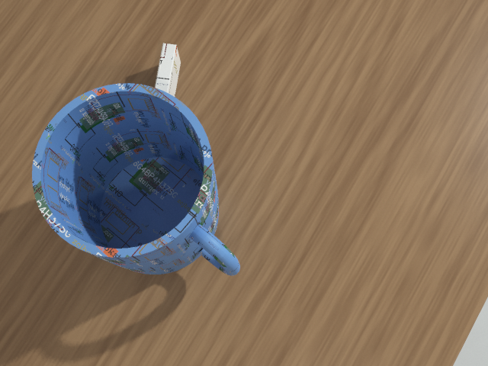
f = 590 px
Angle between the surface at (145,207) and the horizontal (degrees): 0 deg
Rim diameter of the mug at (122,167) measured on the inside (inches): 3.5 inches
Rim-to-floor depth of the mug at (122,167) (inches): 5.0 inches
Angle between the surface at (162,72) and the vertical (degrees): 89 deg
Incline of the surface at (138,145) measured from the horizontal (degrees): 89 deg
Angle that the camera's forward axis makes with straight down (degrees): 14 deg
